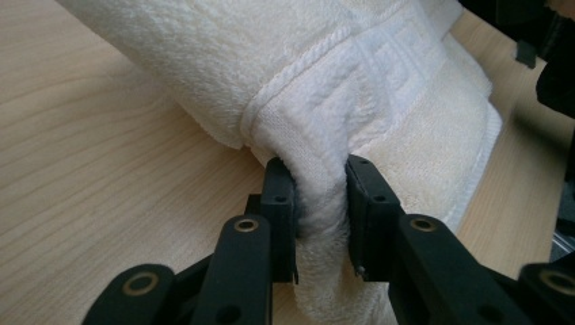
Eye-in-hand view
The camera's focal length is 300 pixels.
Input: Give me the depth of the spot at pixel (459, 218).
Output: Roughly 154 millimeters.
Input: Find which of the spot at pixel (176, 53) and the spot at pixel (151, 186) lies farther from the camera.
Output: The spot at pixel (151, 186).
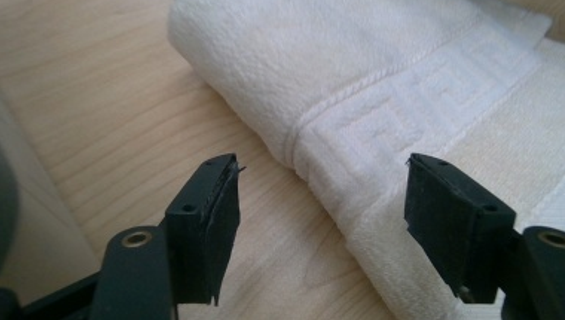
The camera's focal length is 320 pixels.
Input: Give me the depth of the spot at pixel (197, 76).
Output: Roughly 205 millimeters.
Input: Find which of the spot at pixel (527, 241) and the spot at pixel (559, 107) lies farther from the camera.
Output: The spot at pixel (559, 107).
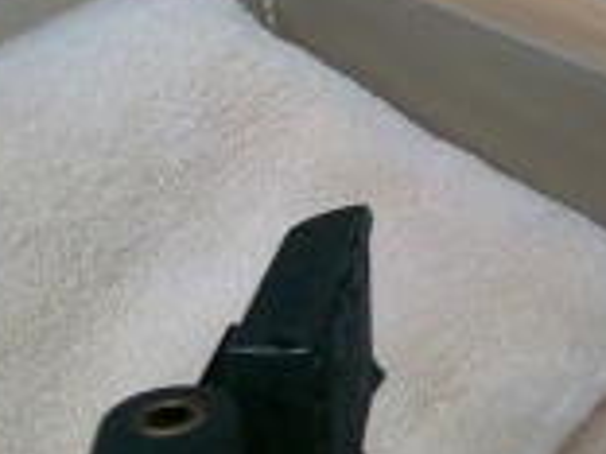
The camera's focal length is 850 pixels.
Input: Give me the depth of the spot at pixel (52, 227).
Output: Roughly 171 millimeters.
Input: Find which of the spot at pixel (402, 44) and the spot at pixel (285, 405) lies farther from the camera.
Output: The spot at pixel (402, 44).
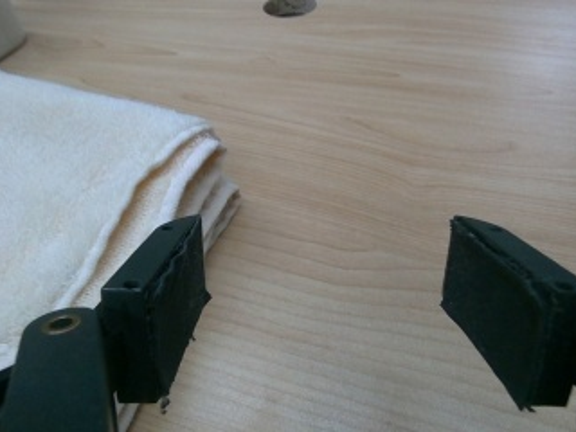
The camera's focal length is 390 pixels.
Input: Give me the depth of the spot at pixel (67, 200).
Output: Roughly 153 millimeters.
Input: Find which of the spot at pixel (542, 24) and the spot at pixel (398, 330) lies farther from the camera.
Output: The spot at pixel (542, 24).
